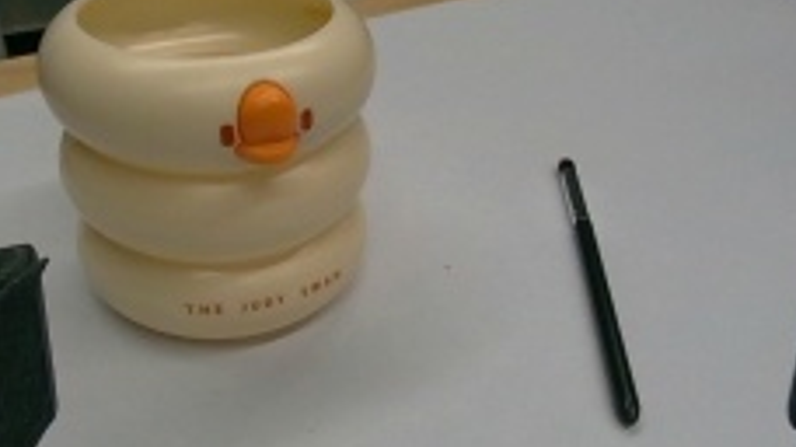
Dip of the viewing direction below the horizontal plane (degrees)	35
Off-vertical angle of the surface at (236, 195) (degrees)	15
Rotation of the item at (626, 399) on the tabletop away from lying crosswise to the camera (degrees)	88
